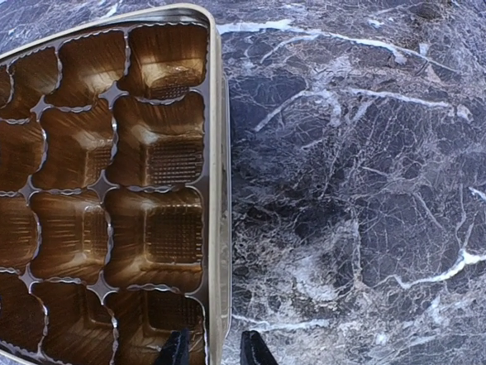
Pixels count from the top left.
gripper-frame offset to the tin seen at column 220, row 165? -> 2 mm right, 52 mm up, 40 mm forward
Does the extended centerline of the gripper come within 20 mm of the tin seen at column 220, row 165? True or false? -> False
